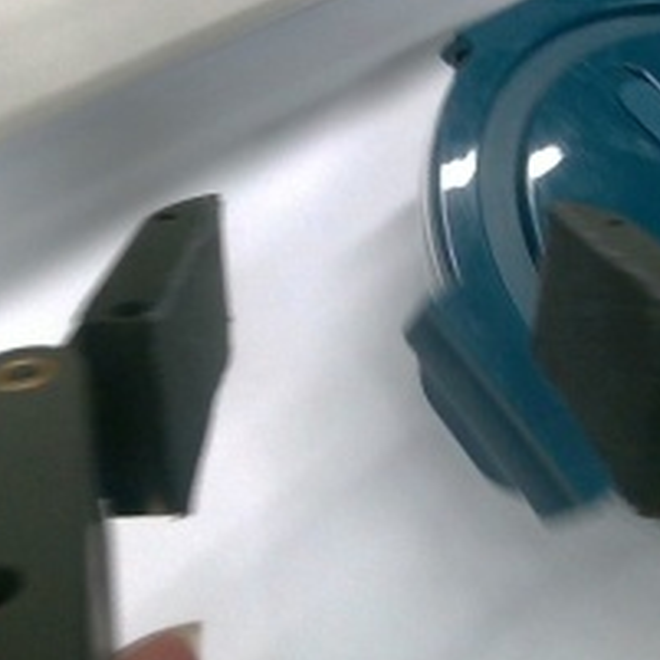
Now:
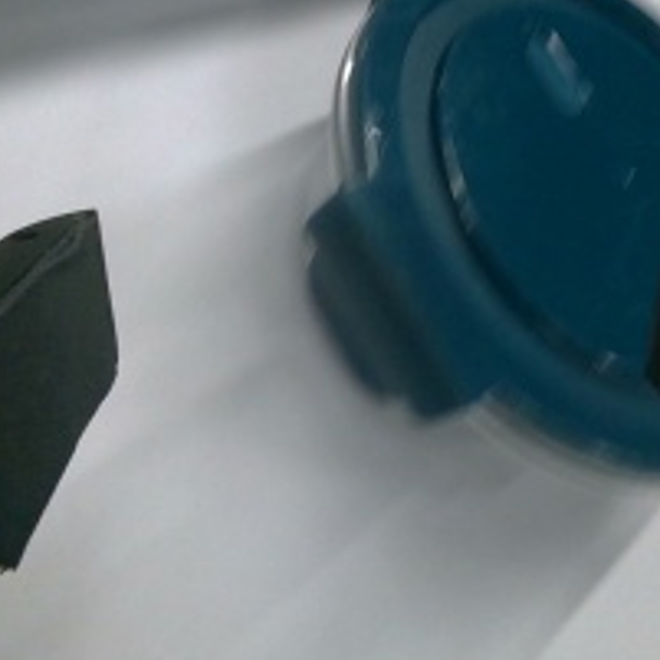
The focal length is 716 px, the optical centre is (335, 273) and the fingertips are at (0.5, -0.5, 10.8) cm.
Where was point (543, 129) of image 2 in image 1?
[653, 178]
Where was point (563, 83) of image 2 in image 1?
out of view
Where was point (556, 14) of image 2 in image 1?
[659, 39]
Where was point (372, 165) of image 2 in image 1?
[458, 268]
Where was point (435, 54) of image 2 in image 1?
[517, 127]
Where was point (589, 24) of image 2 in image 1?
out of view
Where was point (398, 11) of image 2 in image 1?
[473, 90]
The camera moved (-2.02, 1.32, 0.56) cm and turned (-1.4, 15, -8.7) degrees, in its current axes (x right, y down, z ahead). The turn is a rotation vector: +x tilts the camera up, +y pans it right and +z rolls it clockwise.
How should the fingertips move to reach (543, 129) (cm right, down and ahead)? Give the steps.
In image 1: (653, 178)
Lens distortion: small
With the camera's turn undone = (653, 178) rotated by (1.4, -15, 8.7) degrees = (460, 200)
Shift in x = 460 - 543 = -83 px
Pixels from centre = 460 - 335 = 125 px
Depth = (focal length * move right - pixels from centre * move ahead) / shift = (716 * (-2.02) - 125 * 0.56) / (-83) = (-1446.32 - 70) / (-83) = -1516.32 / (-83) = 18.3 cm
Right of the camera = (x - centre x) * depth / focal length = (543 - 335) * 18.3 / 716 = 5.3 cm
Down from the camera = (y - centre y) * depth / focal length = (129 - 273) * 18.3 / 716 = -3.7 cm
From the fingertips = (right, down, depth) - fingertips = (5.3, -3.7, 18.3) - (0.5, -0.5, 10.8) = (4.8, -3.2, 7.5) cm
Would the fingertips close on that exact spot? no
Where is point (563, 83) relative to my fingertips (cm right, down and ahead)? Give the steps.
In image 1: out of view, so can't triangulate
Estimated depth ~ 18.6 cm
Right of the camera = (x - centre x) * depth / focal length = (563 - 335) * 18.6 / 716 = 5.9 cm
Down from the camera = (y - centre y) * depth / focal length = (83 - 273) * 18.6 / 716 = -4.9 cm
From the fingertips = (right, down, depth) - fingertips = (5.9, -4.9, 18.6) - (0.5, -0.5, 10.8) = (5.4, -4.4, 7.8) cm
Would the fingertips close on that exact spot? no
